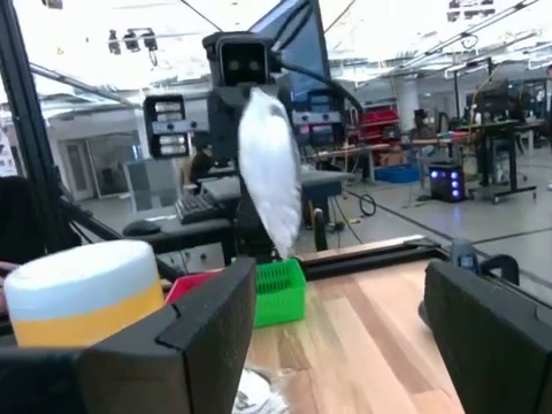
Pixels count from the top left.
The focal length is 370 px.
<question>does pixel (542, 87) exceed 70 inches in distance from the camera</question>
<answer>Yes.</answer>
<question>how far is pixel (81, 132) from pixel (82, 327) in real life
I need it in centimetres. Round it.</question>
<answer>Around 525 centimetres, point to point.</answer>
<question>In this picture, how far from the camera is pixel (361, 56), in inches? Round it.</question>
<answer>Roughly 198 inches from the viewpoint.</answer>
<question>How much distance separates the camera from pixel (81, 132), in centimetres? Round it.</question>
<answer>Maybe 488 centimetres.</answer>
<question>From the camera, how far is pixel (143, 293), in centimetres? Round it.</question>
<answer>30 centimetres from the camera.</answer>
